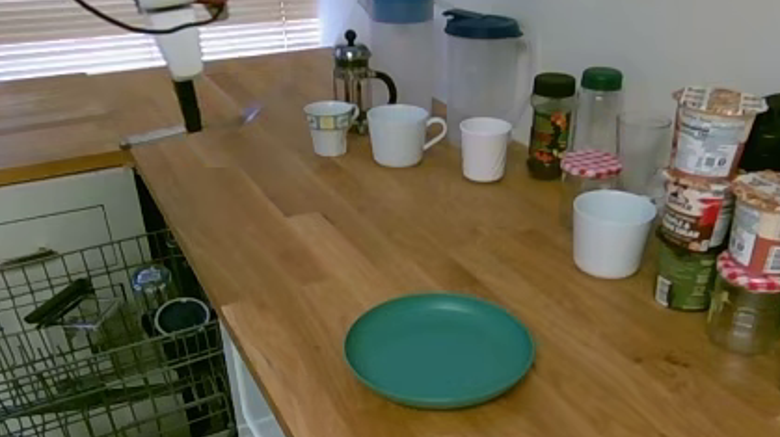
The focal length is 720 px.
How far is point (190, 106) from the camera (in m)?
0.934
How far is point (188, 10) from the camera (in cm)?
80.0
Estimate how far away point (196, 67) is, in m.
0.825
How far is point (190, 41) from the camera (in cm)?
80.9
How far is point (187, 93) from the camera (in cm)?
91.9
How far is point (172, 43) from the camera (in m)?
0.802
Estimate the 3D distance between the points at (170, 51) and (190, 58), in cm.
2.3
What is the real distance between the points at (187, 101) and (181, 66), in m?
0.113
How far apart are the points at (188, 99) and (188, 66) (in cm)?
11.0
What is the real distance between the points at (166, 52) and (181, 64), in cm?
1.9
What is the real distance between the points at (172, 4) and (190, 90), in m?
0.140
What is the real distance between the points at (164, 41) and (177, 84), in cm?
11.0
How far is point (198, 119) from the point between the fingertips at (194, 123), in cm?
1.3
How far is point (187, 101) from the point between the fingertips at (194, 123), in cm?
4.0
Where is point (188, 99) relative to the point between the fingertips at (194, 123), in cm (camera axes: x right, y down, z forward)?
0.4, -2.2, -3.6
